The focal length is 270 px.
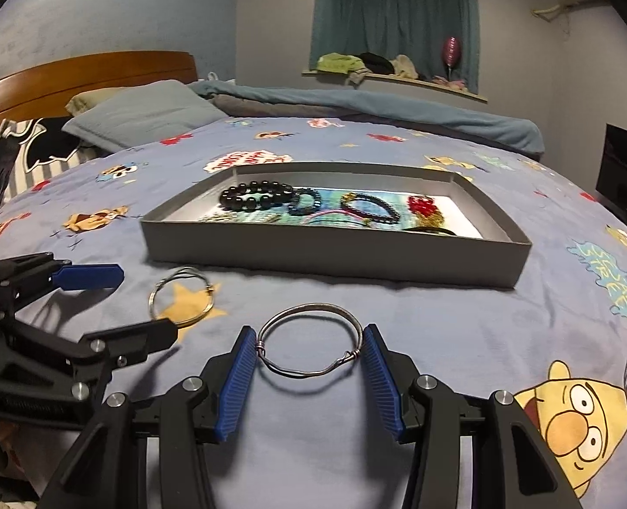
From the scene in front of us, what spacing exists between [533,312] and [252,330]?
0.174 meters

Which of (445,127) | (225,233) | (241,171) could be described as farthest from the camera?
(445,127)

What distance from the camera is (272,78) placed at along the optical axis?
2048 mm

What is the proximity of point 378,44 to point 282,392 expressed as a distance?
305.3 cm

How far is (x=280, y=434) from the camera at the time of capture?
95 mm

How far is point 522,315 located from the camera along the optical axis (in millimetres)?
130

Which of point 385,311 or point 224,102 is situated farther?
point 224,102

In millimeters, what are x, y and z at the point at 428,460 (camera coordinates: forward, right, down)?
(44, 27, 47)

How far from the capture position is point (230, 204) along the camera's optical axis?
281 mm

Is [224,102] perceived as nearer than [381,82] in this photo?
Yes

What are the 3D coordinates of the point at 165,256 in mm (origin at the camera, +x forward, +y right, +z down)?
(189, -116, 0)

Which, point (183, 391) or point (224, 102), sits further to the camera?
point (224, 102)

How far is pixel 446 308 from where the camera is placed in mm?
141

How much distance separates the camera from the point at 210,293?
163 mm

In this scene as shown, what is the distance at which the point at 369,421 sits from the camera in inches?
3.77

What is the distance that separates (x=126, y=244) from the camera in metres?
0.211

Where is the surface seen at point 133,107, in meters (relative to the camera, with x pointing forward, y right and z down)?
(0.730, -0.668, -0.567)

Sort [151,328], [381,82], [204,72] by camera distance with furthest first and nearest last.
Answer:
1. [381,82]
2. [204,72]
3. [151,328]

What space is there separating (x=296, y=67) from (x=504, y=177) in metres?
2.178

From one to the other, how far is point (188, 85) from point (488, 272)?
1.686m

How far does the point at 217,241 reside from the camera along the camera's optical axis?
17.2 centimetres

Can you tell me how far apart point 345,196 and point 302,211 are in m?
0.060

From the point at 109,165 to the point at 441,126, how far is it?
122.6cm
